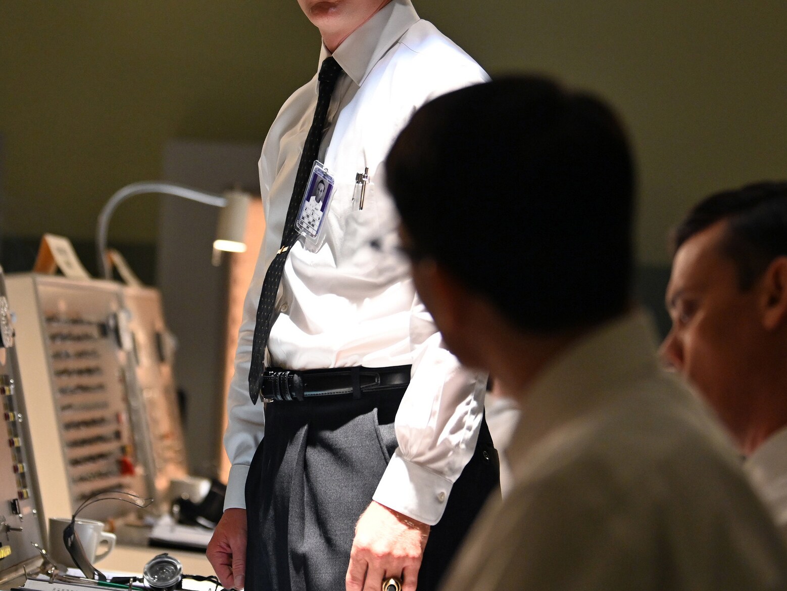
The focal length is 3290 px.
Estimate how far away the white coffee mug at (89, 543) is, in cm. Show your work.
Edge pixels: (49, 542), (115, 542)
Actual span: about 9.4 cm
Apparent span = 115 - 49 = 66 px
Depth = focal length * actual span / apparent span = 3290 * 9.4 / 66 = 468.6 cm
